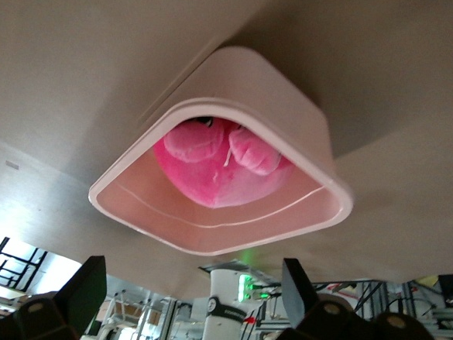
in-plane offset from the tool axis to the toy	0.9cm right, 3.2cm up.
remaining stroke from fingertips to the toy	19.5cm.
